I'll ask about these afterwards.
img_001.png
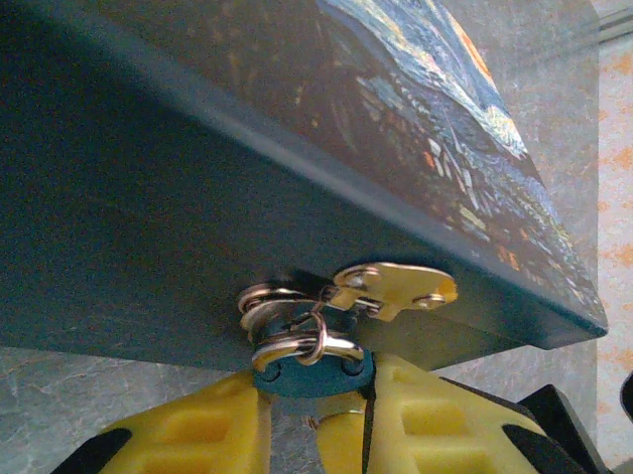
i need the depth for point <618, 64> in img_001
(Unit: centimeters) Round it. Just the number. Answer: 59
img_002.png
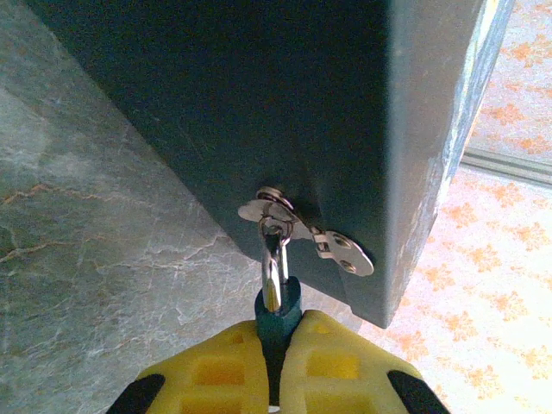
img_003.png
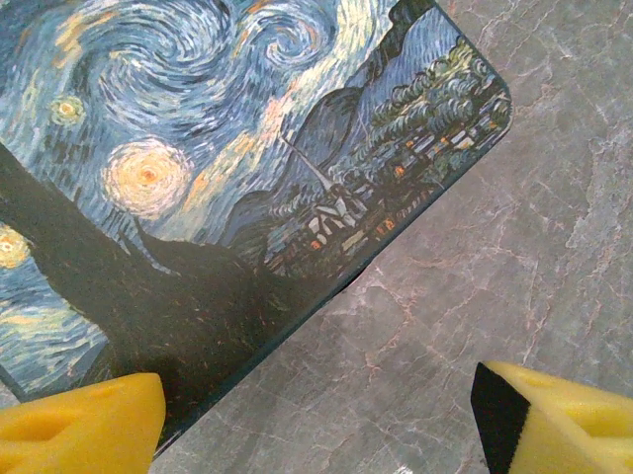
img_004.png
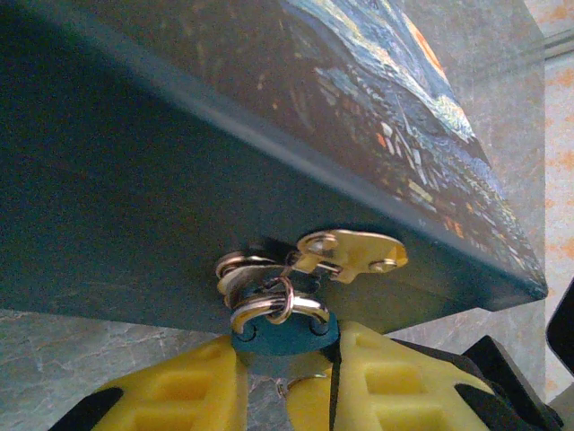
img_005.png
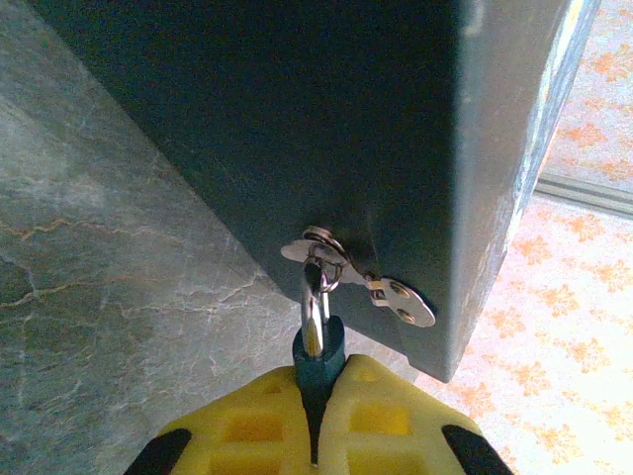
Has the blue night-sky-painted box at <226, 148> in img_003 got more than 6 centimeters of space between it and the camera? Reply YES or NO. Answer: YES
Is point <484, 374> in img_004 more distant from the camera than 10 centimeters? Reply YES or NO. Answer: YES
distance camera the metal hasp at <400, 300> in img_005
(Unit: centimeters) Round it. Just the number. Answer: 9
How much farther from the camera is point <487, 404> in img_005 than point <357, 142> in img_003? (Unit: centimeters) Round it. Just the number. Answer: 51
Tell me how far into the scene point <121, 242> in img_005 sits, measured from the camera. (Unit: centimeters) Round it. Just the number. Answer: 10
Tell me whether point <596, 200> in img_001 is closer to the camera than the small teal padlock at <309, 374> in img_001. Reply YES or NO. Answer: NO
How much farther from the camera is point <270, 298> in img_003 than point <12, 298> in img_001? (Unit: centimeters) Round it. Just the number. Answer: 4
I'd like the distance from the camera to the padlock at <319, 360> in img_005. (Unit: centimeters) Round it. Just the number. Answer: 8
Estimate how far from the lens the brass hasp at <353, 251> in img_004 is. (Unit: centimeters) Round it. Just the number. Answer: 7
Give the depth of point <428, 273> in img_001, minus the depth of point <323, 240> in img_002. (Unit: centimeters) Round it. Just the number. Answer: -2
